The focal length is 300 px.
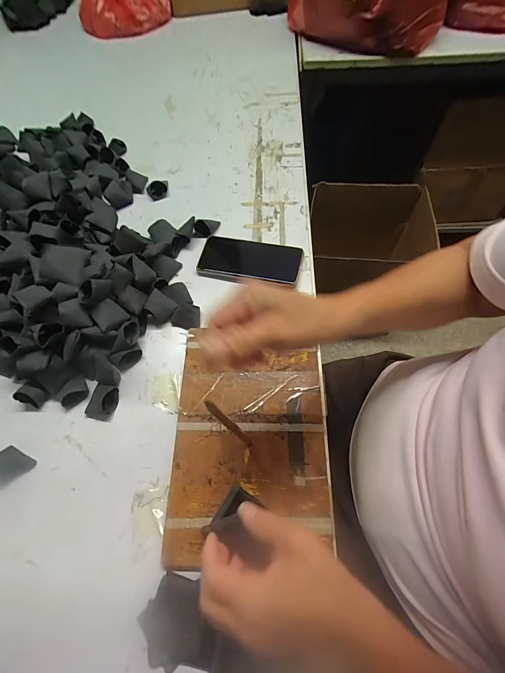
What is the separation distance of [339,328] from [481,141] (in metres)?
1.042

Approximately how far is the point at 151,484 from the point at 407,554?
0.274 metres

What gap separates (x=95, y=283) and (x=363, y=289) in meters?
0.330

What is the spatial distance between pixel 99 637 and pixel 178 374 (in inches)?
10.71

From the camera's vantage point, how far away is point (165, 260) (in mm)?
478

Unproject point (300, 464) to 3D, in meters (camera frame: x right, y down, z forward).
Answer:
(0.055, 0.147, 0.341)

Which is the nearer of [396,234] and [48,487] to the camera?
[48,487]

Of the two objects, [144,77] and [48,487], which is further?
[144,77]

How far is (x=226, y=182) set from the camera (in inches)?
22.49

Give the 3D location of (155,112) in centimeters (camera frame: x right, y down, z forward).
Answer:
(-28.7, -66.1, 87.9)

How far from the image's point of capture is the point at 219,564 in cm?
22.2

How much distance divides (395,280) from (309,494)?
243mm

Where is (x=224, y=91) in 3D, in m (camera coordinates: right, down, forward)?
(-0.066, -0.568, 0.689)

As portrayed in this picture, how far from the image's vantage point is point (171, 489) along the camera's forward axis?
0.336 metres

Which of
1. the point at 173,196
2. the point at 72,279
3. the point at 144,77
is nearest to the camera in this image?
the point at 72,279

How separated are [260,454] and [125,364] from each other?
0.724 feet

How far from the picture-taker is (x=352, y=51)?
25.63 inches

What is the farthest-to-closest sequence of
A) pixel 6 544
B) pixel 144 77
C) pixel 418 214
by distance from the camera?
pixel 418 214
pixel 144 77
pixel 6 544

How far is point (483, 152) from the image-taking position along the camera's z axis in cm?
91.0

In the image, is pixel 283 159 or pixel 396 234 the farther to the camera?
pixel 396 234

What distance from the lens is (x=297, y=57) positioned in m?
0.704

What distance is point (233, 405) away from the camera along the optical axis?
1.219 ft

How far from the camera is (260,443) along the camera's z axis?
0.353m
